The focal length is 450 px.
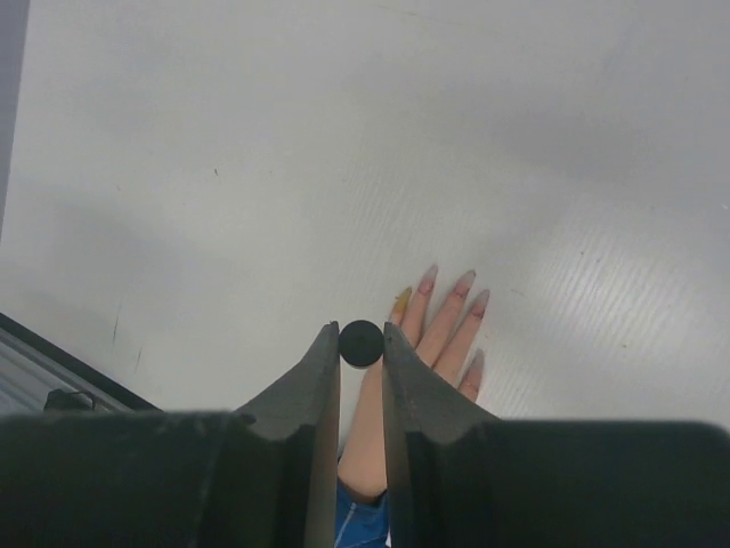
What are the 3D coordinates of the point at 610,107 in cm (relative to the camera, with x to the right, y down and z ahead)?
(17.1, -12.0, 30.8)

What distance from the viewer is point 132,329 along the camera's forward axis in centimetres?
49.4

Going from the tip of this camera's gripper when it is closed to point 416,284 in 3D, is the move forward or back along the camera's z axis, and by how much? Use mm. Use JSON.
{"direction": "forward", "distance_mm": 223}

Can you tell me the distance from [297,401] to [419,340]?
11.29 inches

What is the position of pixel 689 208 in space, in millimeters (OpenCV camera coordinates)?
(220, -48, 300)

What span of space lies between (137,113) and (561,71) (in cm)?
40.0

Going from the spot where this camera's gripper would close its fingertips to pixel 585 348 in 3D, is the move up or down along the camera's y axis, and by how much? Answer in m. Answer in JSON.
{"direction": "down", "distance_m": 0.034}

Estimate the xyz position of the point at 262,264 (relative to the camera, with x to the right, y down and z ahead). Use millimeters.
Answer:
(-98, -15, 423)

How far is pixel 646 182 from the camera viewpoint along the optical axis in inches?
12.06

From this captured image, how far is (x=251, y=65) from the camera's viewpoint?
0.401m

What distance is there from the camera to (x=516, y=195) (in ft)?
1.107

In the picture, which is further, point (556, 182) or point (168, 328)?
point (168, 328)

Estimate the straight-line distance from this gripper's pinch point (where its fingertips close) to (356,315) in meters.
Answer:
0.247

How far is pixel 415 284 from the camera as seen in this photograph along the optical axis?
0.373 meters

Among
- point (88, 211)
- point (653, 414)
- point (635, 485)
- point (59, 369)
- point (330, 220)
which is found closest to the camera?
point (635, 485)

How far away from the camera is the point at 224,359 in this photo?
0.454m

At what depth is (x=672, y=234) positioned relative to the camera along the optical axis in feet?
1.000

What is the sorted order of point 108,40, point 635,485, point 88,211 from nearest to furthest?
point 635,485
point 108,40
point 88,211

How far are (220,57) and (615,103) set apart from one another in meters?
0.337

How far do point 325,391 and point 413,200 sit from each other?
11.52 inches

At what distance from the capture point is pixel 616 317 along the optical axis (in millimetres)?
324

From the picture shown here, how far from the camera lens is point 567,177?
0.323 meters

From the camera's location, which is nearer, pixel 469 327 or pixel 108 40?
pixel 469 327

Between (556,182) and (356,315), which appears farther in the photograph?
(356,315)

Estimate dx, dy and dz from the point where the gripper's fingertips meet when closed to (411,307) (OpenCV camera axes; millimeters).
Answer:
(38, 5, 215)

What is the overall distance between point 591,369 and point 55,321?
0.587 meters

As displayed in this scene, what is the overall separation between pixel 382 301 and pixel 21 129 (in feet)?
1.577
